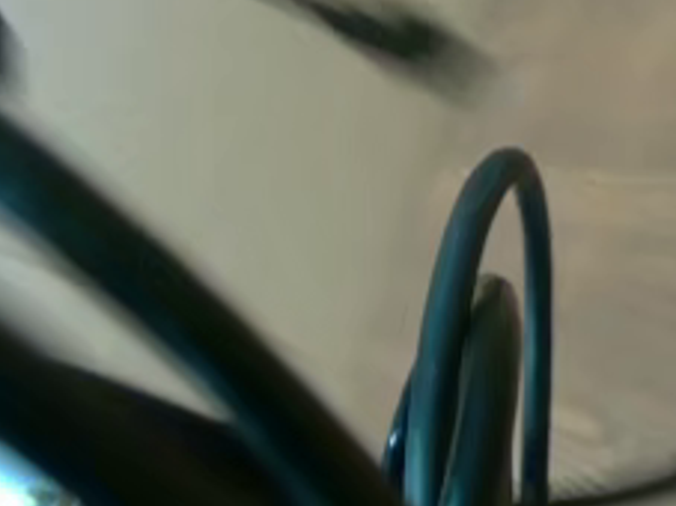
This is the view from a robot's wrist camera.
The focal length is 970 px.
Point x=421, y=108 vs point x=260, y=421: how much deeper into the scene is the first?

roughly 37.0 inches

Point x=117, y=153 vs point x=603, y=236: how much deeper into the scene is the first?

roughly 11.9 inches

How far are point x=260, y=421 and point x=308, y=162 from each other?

roughly 36.3 inches

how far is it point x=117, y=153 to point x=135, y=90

roughly 2.4 inches

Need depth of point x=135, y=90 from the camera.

roughly 36.9 inches

